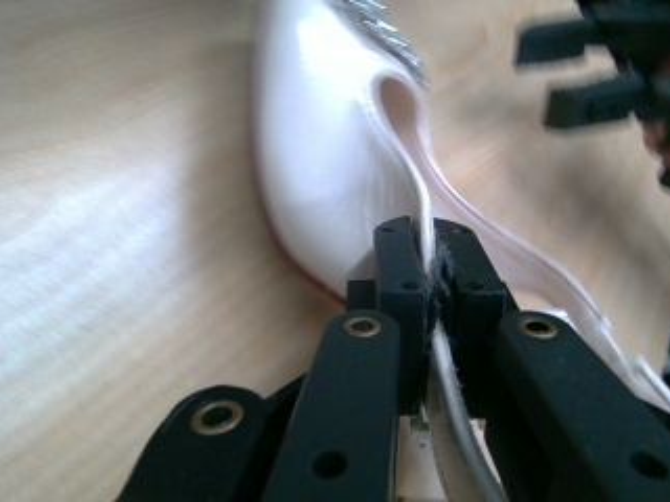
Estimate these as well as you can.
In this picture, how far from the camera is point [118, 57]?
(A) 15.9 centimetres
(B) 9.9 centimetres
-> (A)
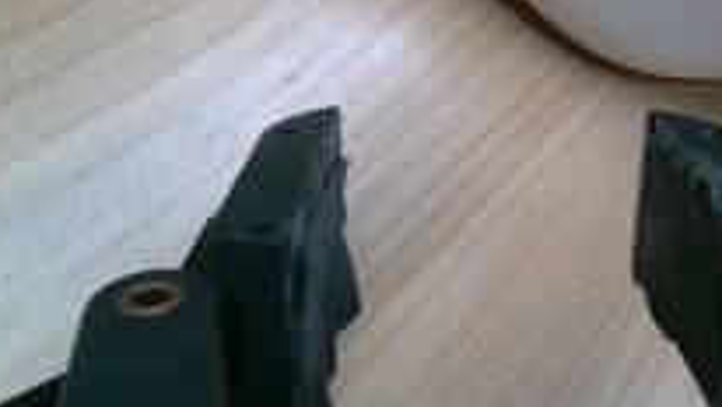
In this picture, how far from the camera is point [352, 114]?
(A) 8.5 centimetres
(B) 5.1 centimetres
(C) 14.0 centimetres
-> (C)
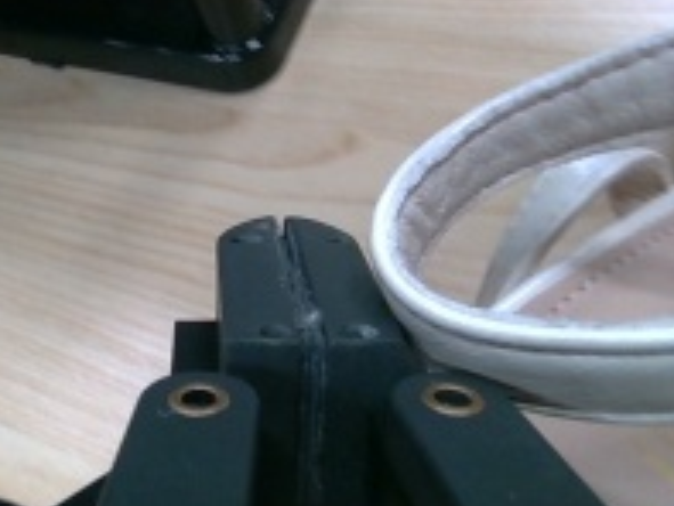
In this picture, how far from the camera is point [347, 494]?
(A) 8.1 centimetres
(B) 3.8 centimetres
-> (A)
